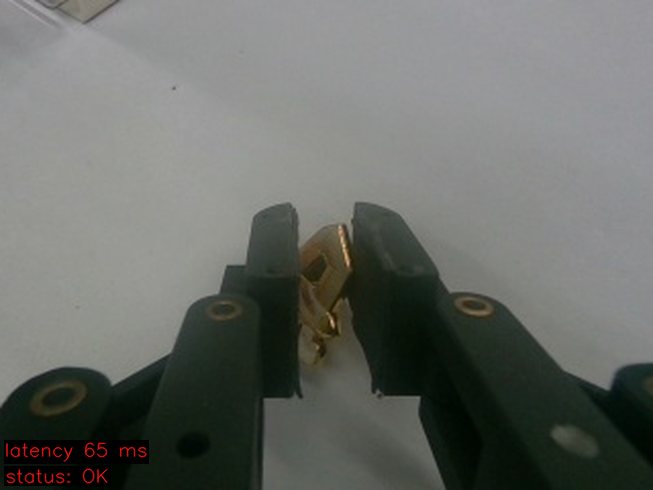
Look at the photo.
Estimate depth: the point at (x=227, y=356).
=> about 2.4 inches
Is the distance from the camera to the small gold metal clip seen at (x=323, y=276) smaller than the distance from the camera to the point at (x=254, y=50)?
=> yes
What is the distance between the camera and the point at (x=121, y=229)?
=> about 5.1 inches
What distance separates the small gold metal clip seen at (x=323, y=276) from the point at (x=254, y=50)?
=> about 4.3 inches
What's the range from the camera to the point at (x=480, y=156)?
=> about 5.7 inches
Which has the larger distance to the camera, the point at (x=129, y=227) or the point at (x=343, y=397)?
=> the point at (x=129, y=227)
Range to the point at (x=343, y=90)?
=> about 6.2 inches
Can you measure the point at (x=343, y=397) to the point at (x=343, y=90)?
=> about 4.1 inches
